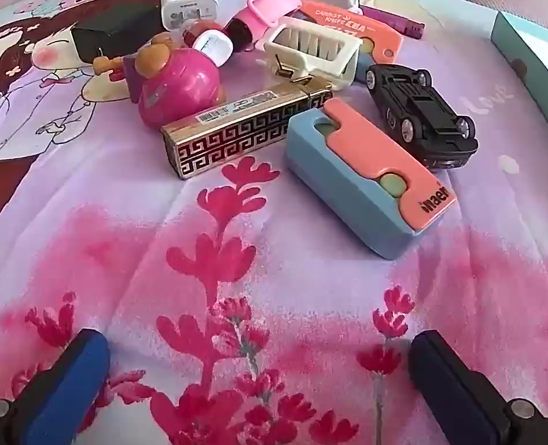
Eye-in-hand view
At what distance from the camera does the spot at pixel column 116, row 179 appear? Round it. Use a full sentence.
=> The camera sees the spot at pixel column 116, row 179 at a depth of 0.14 meters.
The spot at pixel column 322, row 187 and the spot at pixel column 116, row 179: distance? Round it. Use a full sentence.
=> The segment joining the spot at pixel column 322, row 187 and the spot at pixel column 116, row 179 has a length of 0.09 meters.
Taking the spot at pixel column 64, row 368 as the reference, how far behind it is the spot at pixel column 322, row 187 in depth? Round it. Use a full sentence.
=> Relative to the camera, the spot at pixel column 322, row 187 is deeper than the spot at pixel column 64, row 368 by 0.06 meters.
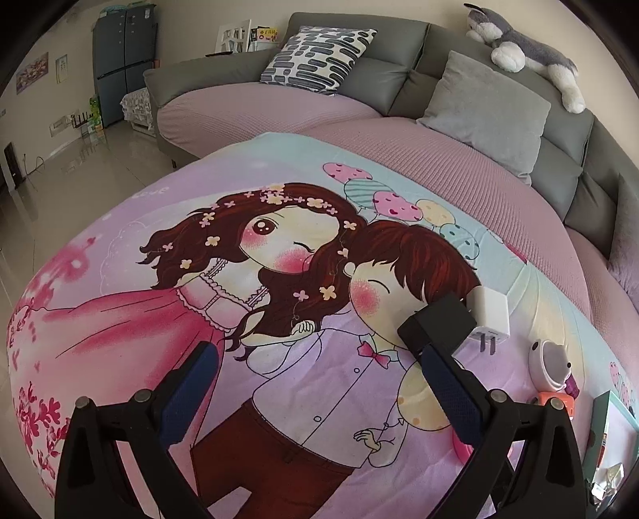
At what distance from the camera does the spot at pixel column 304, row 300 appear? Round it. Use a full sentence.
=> The camera sees the spot at pixel column 304, row 300 at a depth of 0.18 meters.
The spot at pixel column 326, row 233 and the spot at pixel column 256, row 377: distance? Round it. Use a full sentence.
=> The segment joining the spot at pixel column 326, row 233 and the spot at pixel column 256, row 377 has a length of 0.14 meters.
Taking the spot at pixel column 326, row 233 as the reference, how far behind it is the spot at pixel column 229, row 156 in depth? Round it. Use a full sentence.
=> Relative to the camera, the spot at pixel column 229, row 156 is deeper than the spot at pixel column 326, row 233 by 0.08 meters.
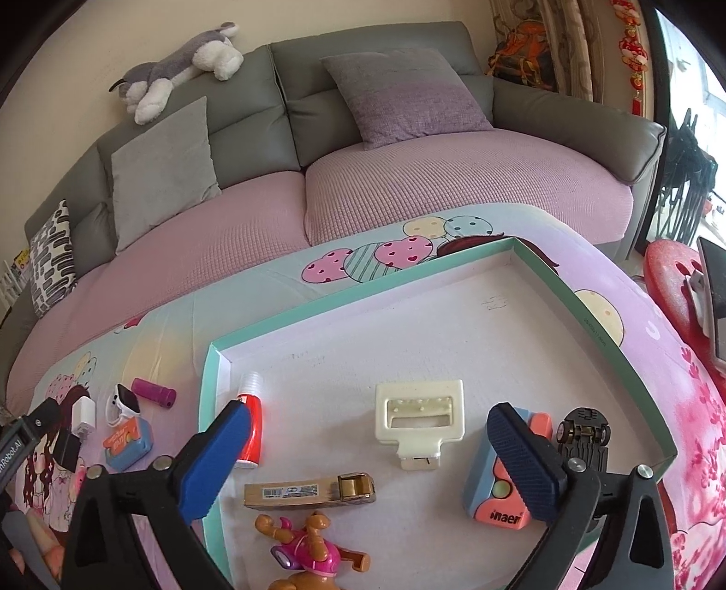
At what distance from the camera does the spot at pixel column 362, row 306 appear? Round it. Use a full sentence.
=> The camera sees the spot at pixel column 362, row 306 at a depth of 0.24 meters.
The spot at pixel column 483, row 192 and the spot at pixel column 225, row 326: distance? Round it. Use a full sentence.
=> The segment joining the spot at pixel column 483, row 192 and the spot at pixel column 225, row 326 has a length of 0.42 meters.
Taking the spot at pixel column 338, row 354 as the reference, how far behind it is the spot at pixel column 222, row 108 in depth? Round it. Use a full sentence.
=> Relative to the camera, the spot at pixel column 222, row 108 is deeper than the spot at pixel column 338, row 354 by 0.50 meters.
